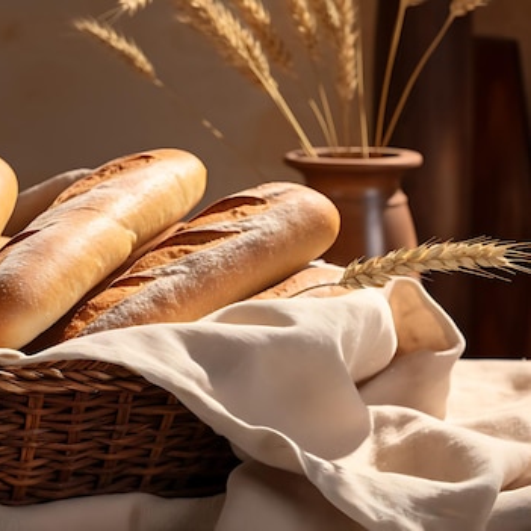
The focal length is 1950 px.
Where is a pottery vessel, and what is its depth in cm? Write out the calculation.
Pixel: (363, 197)
Endpoints: (330, 149), (397, 248)
Apparent span = sqrt((397 - 330)^2 + (248 - 149)^2) = 120 px
Real span ≈ 11.5 cm
Depth = focal length * real span / apparent span = 1950 * 11.5 / 120 = 186.9 cm
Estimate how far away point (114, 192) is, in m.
1.62
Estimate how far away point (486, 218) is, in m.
2.74
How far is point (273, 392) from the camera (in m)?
1.46
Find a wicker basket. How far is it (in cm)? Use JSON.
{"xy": [31, 436], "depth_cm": 140.3}
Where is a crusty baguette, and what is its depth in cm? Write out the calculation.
Pixel: (215, 257)
Endpoints: (64, 333), (330, 203)
Apparent span = sqrt((330 - 64)^2 + (333 - 203)^2) = 296 px
Real span ≈ 23.6 cm
Depth = focal length * real span / apparent span = 1950 * 23.6 / 296 = 155.5 cm
